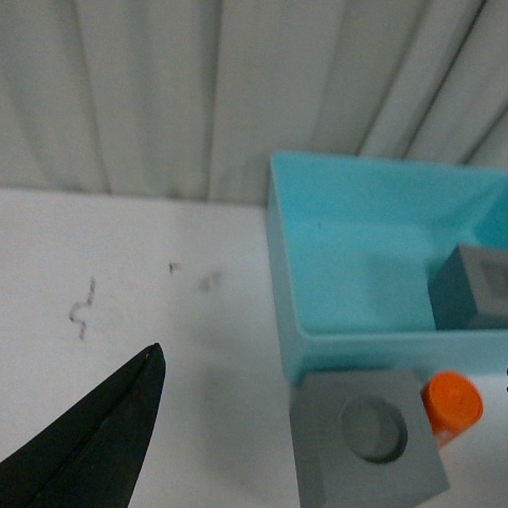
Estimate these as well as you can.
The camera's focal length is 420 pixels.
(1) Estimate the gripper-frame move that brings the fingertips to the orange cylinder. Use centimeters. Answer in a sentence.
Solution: The end effector reaches the orange cylinder with its fingertips after moving 11.9 cm right, 19.1 cm down and 15.1 cm forward.
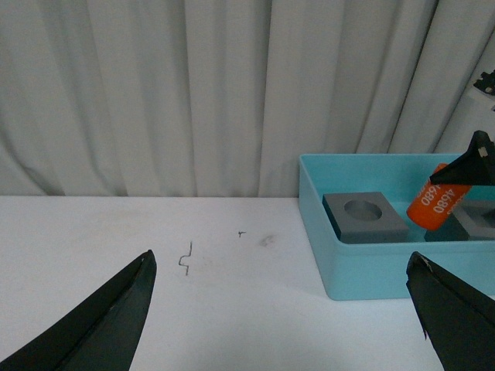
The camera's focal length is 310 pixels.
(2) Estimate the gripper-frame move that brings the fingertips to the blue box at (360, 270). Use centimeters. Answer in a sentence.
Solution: The end effector reaches the blue box with its fingertips after moving 12.3 cm right, 19.1 cm down and 18.5 cm forward.
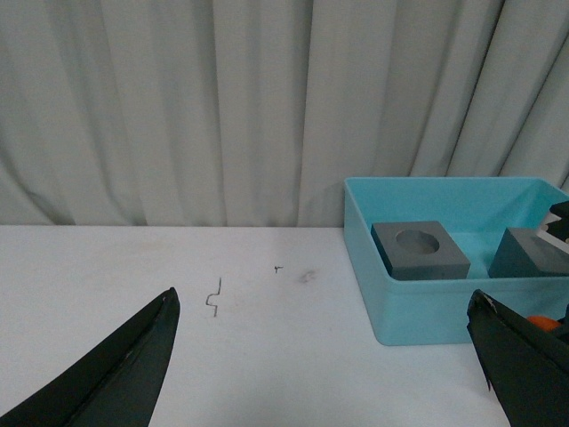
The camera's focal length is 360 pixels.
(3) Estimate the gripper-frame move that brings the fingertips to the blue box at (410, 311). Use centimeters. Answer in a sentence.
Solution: The end effector reaches the blue box with its fingertips after moving 11.9 cm right, 19.1 cm down and 18.5 cm forward.
